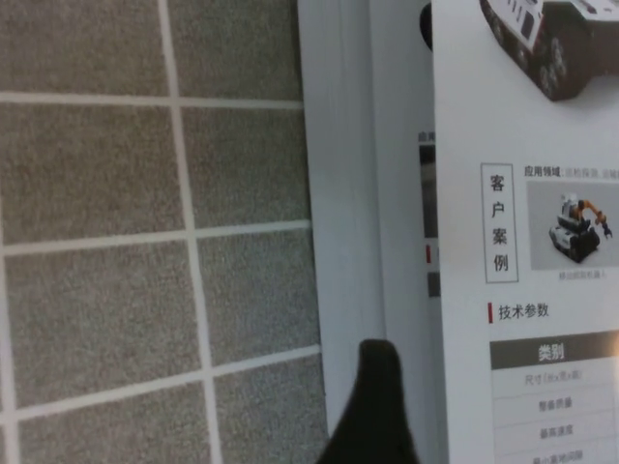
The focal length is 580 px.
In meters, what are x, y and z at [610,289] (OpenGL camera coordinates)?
(0.104, -0.017, -0.201)

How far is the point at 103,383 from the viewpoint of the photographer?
6.54 inches

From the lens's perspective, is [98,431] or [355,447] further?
[98,431]

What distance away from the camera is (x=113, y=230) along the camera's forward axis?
0.580ft

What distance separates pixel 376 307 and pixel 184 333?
0.07m

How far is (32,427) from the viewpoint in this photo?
15.6 centimetres

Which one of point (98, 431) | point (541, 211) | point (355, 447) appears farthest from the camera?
point (541, 211)

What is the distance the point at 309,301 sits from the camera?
202mm

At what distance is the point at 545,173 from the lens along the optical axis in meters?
0.20

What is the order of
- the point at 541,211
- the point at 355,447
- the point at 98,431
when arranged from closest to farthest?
the point at 355,447
the point at 98,431
the point at 541,211

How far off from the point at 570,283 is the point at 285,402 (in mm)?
102

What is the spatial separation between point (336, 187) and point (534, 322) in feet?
0.27

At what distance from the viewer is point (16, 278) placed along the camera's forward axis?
0.531 feet

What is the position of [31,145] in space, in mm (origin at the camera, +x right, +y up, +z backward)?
(-80, 28, -171)

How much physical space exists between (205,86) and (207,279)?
67 mm

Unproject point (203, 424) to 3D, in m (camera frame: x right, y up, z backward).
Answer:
(-0.031, -0.056, -0.176)

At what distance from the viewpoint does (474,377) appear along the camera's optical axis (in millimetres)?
181

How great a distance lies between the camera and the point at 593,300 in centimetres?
19.8

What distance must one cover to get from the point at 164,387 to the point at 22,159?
78 mm

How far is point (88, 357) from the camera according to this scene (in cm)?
16.6

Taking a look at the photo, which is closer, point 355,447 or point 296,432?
point 355,447

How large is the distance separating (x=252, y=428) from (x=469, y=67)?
0.448 feet

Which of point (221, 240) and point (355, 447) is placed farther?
point (221, 240)
